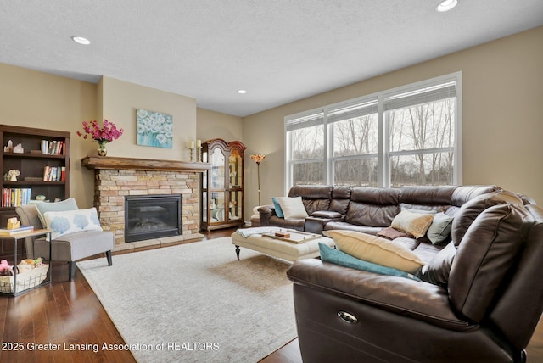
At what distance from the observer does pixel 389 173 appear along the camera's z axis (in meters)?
4.14

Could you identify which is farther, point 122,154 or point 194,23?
point 122,154

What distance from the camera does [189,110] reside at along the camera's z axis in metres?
5.20

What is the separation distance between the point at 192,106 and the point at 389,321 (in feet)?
16.8

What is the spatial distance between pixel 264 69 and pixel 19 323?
148 inches

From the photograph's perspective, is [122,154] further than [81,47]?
Yes

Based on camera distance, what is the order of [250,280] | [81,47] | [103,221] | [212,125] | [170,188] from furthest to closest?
[212,125] → [170,188] → [103,221] → [81,47] → [250,280]

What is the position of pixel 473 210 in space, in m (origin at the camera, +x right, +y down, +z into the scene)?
(1.20, 0.17, 1.57)

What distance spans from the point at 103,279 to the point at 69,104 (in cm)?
314

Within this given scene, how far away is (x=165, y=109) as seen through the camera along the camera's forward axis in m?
4.87

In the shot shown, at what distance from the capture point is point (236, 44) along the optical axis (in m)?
3.19

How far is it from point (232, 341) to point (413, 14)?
10.8 feet

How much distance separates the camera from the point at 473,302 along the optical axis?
34.6 inches

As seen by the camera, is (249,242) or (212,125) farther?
(212,125)

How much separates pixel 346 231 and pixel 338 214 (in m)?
2.73

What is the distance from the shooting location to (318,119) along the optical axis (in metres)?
5.05

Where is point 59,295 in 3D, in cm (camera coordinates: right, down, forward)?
(-193, 104, 239)

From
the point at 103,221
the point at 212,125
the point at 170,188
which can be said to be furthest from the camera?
the point at 212,125

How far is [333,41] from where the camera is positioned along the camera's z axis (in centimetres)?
311

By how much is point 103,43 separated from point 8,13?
2.63 feet

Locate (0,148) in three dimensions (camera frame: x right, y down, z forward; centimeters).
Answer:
(-358, -43, 347)

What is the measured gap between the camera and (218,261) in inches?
133

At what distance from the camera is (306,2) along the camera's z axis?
243 cm
